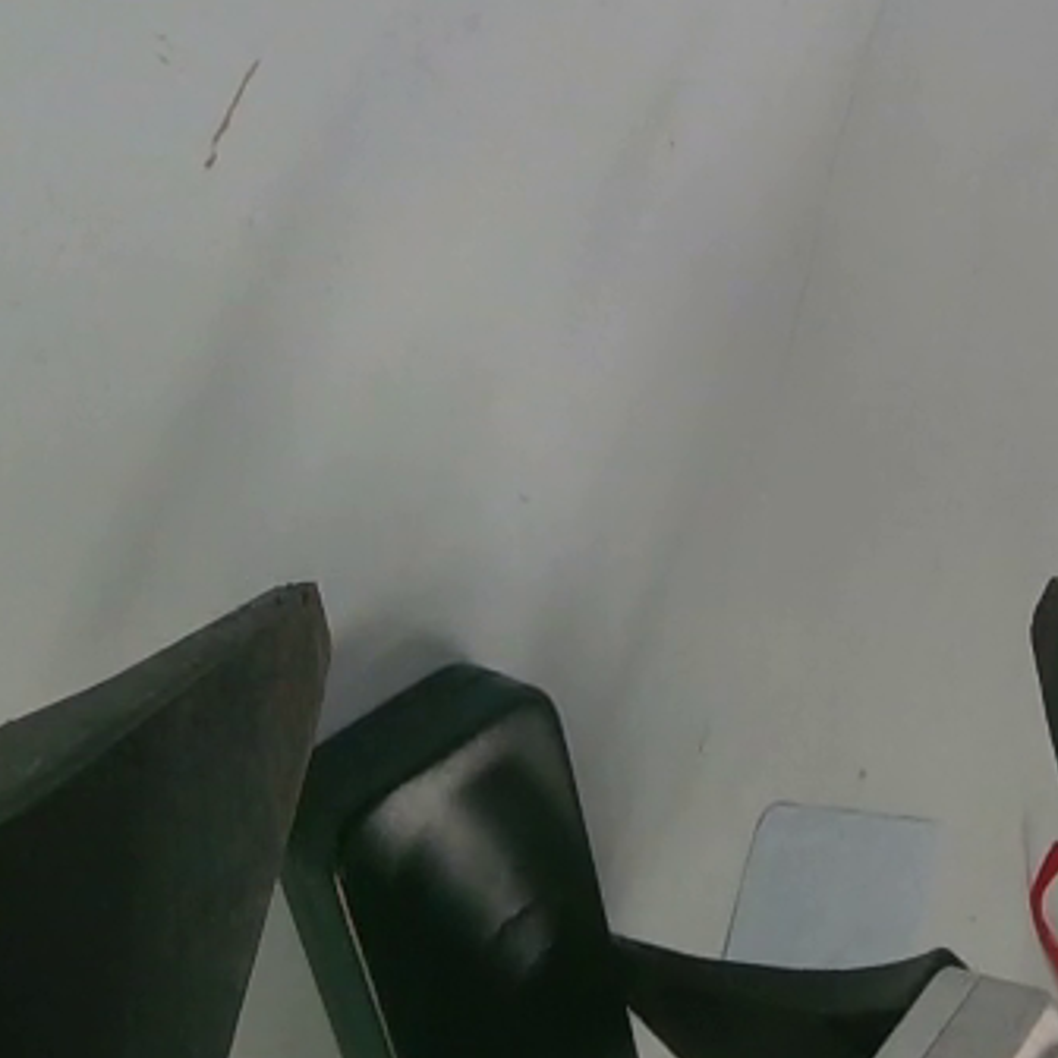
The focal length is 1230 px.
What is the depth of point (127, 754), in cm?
9.8
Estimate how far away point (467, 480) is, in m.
0.310
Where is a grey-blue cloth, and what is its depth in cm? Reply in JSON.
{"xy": [820, 914], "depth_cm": 46.4}
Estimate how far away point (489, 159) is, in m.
0.302
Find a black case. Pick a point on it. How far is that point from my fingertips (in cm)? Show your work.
Where the fingertips would meet: pixel (672, 588), depth ≈ 14.9 cm
Black case: pixel (473, 939), depth ≈ 29.1 cm
Forward = object depth − fingertip depth = 29.1 − 14.9 = 14.2 cm
Right of the fingertips ≈ -4.9 cm
Down from the fingertips ≈ 10.1 cm
Distance = √(forward² + right² + down²) = √(14.2² + (-4.9)² + 10.1²) = 18.1 cm
